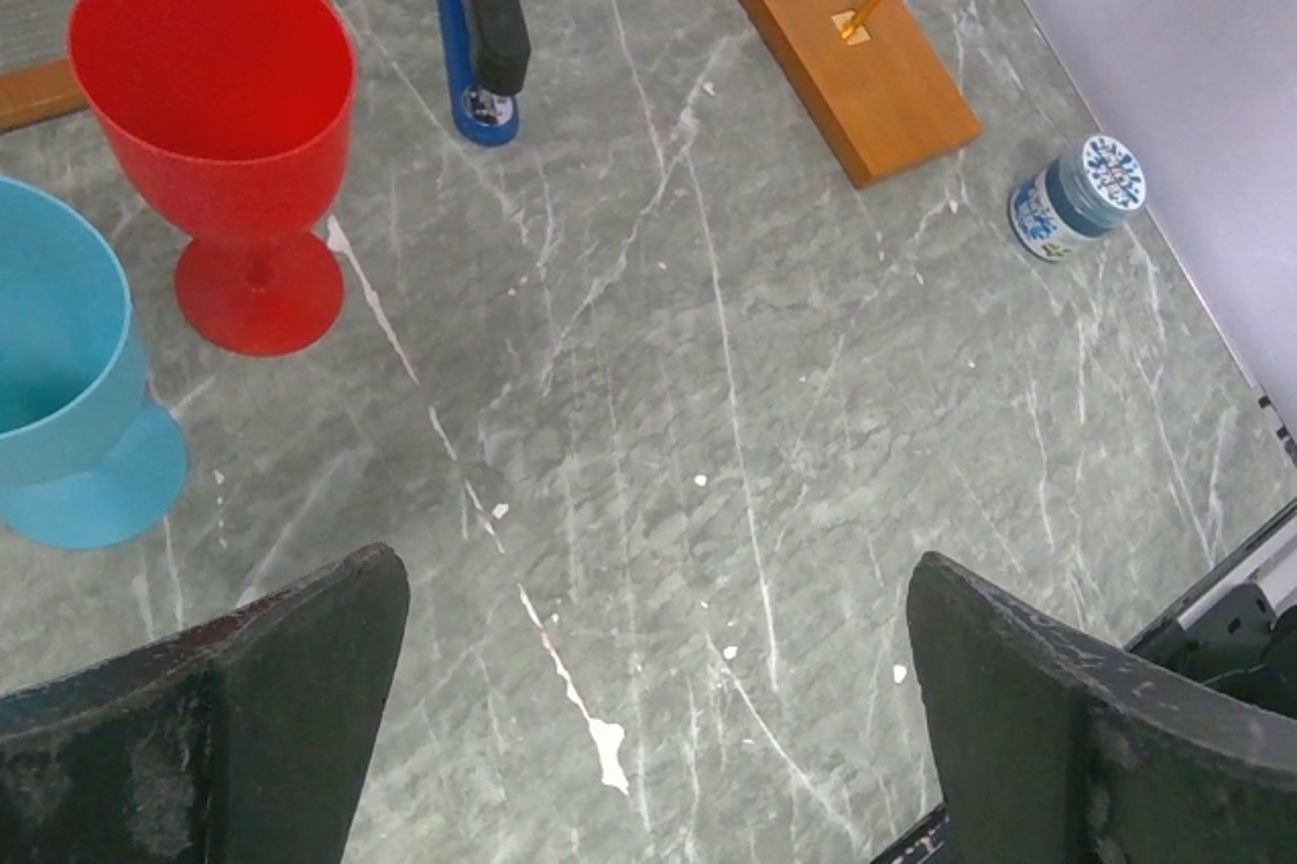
How much is the width of the small jar?
6.1 cm.
From the camera's point of view, is the red cup or the small jar farther away?
The small jar.
